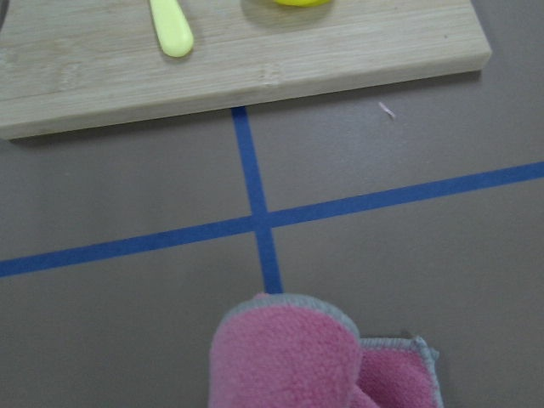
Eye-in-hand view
Q: What's the z-distance of point <434, 49> from the camera? Use m. A rough figure will do.
A: 0.25 meters.
Q: What distance separates point <160, 176> from point <434, 49>? Use m. A rough figure will do.
A: 0.19 meters.
Q: Depth estimate for point <160, 176>, please. Use m. A rough figure will do.
A: 0.25 meters.
Q: does the camera sit more than 0.6 meters from point <9, 29>
Write 1 for yes and 0 for no.
A: 0
